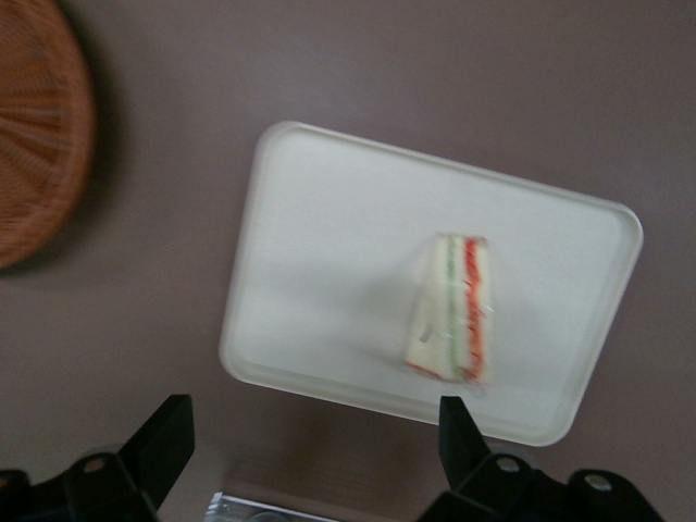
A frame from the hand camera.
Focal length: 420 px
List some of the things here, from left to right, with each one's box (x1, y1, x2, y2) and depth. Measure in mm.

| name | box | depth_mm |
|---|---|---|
| brown wicker basket | [0, 0, 95, 268] | 380 |
| white plastic tray | [221, 123, 643, 446] | 414 |

